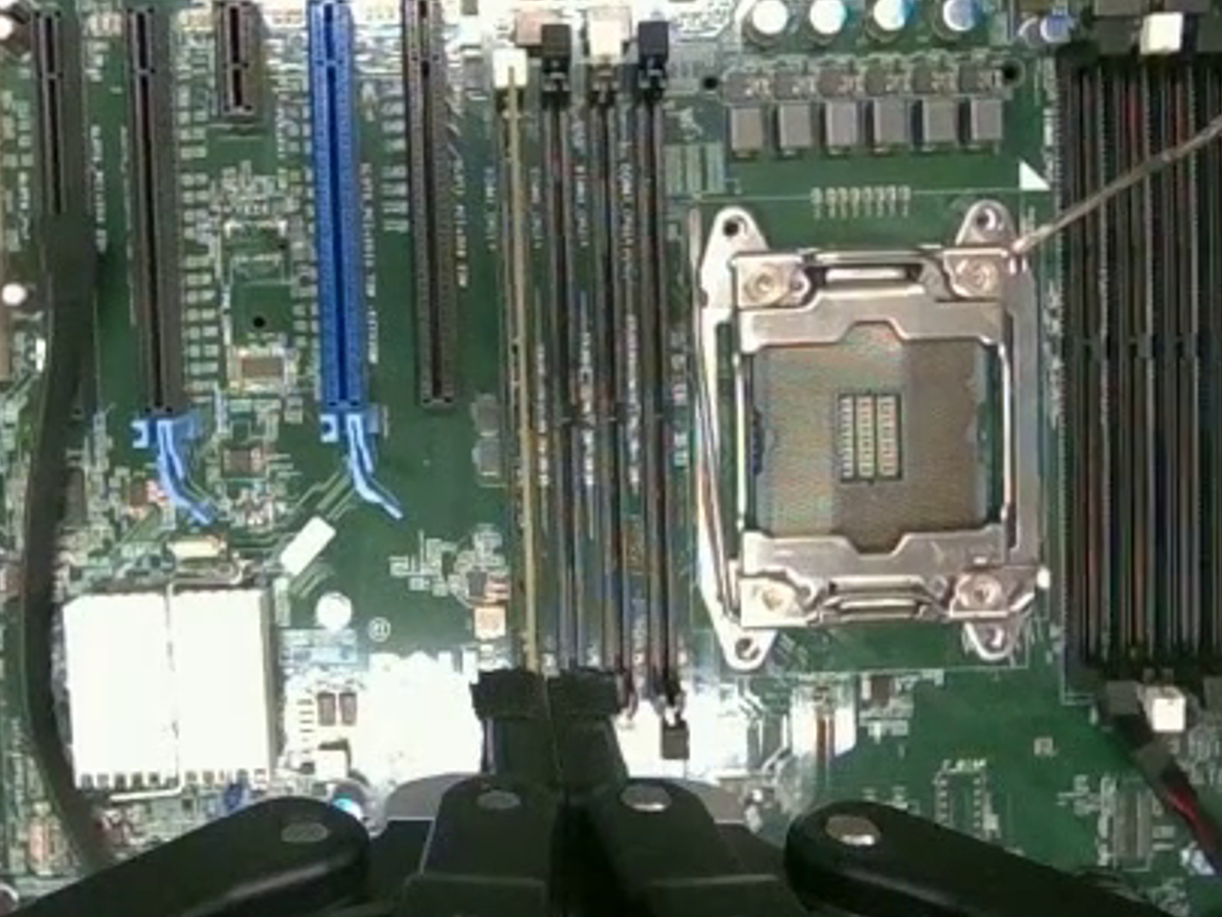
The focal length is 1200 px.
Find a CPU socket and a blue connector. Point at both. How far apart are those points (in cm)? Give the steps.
CPU socket: pixel (866, 400), depth ≈ 26.4 cm
Blue connector: pixel (334, 113), depth ≈ 26.2 cm
Difference in the image plane ≈ 13.4 cm
Depth difference = 26.4 − 26.2 = 0.2 cm
Total distance = √(difference in the image plane² + depth difference²) = √(13.4² + 0.2²) = 13.4 cm
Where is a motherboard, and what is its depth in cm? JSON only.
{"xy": [570, 174], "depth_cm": 26.4}
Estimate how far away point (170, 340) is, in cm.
26.6
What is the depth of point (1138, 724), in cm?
25.0
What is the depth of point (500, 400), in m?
0.267
